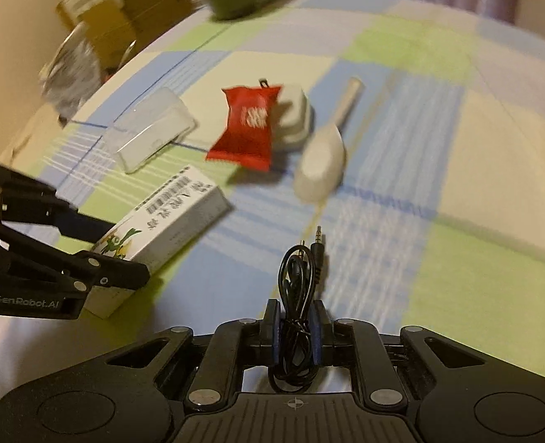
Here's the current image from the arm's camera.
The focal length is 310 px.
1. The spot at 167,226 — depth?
0.192 m
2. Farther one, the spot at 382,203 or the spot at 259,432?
The spot at 382,203
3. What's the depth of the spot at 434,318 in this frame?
0.153 m
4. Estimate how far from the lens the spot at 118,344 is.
0.182 m
